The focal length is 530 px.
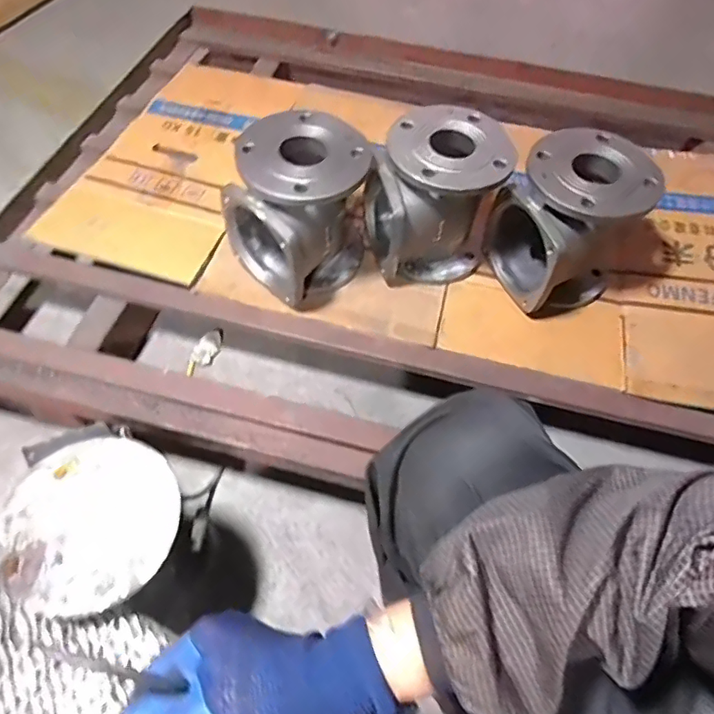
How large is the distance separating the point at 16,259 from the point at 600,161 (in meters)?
0.893

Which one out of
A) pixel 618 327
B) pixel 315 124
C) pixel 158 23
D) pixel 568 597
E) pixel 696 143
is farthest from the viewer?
pixel 158 23

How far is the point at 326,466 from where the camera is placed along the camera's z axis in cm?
71.2

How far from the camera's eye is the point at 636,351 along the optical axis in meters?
0.809

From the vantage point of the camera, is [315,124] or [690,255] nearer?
[315,124]

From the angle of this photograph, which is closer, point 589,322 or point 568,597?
point 568,597

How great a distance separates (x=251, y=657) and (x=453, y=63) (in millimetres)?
1321

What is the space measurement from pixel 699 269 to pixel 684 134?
1.602 ft

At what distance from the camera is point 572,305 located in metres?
0.852

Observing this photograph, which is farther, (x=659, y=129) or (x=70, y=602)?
(x=659, y=129)

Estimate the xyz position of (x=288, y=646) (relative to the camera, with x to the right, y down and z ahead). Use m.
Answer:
(-0.037, 0.155, 0.286)

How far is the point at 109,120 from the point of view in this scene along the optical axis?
105.5 cm

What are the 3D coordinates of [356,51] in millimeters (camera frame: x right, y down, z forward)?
(-1, -710, 1238)

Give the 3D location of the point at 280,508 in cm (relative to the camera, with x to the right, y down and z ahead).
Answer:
(-11.1, 21.9, 76.8)

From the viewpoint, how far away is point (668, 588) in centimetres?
23.8

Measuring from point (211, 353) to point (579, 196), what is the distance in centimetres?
60.7

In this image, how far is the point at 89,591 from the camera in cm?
48.1

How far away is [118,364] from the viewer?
750 mm

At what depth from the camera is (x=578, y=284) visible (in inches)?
33.52

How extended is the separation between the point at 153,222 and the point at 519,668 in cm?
83.9

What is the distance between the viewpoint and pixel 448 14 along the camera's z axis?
171.4 centimetres

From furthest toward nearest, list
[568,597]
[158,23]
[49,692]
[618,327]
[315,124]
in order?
[158,23]
[618,327]
[315,124]
[49,692]
[568,597]

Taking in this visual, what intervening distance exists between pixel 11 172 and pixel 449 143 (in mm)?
925
